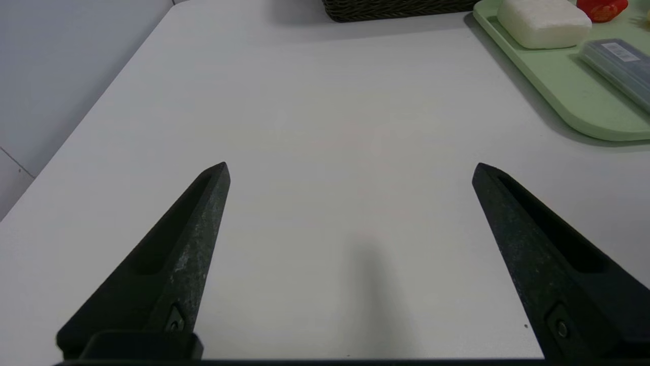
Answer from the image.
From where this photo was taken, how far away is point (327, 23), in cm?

Roughly 42.7cm from the viewpoint.

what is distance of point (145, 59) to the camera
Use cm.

About 40.6cm from the camera.

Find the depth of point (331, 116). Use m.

The depth is 0.293m.

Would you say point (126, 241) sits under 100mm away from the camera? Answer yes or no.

no

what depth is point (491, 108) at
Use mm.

Point (491, 108) sits about 280mm away.

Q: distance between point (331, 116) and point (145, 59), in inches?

It comes to 10.7in.

